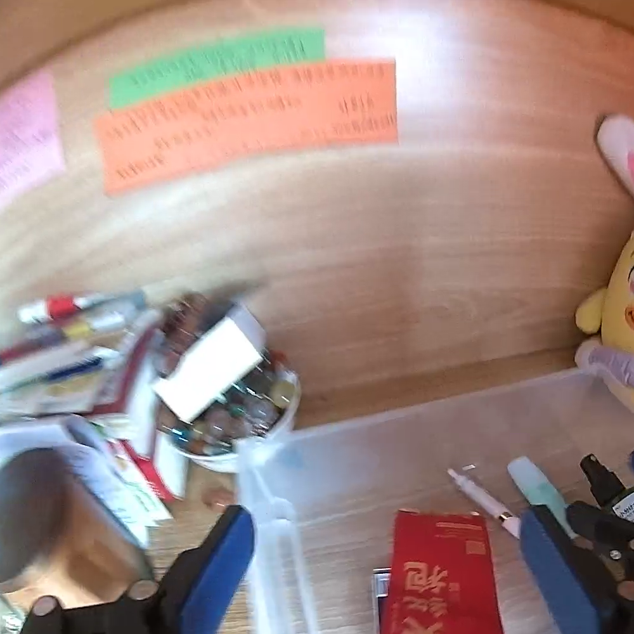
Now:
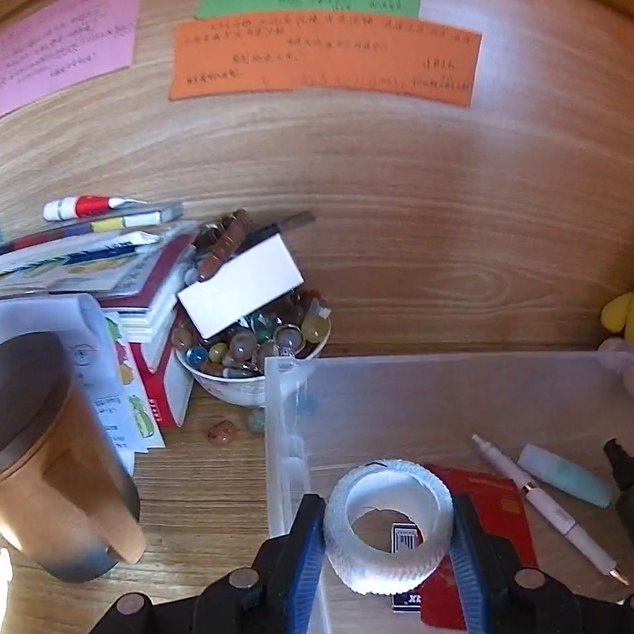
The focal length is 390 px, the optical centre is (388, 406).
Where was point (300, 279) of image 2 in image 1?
[258, 355]
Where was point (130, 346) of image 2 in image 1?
[119, 441]
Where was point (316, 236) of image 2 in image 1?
[274, 299]
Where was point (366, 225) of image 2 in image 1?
[319, 279]
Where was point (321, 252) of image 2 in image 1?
[282, 312]
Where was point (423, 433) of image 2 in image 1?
[399, 477]
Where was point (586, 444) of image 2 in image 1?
[567, 459]
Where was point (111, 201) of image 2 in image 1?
[77, 302]
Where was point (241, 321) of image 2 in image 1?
[217, 398]
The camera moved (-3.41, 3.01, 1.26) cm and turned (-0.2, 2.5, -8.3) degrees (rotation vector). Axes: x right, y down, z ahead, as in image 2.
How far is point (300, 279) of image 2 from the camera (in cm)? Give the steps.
Same point in image 1: (258, 355)
Lens distortion: too large to triangulate
Depth by eye ~ 21.8 cm
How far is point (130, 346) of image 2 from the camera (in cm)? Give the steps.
Same point in image 1: (119, 441)
Lens distortion: too large to triangulate
Depth by eye ~ 18.2 cm
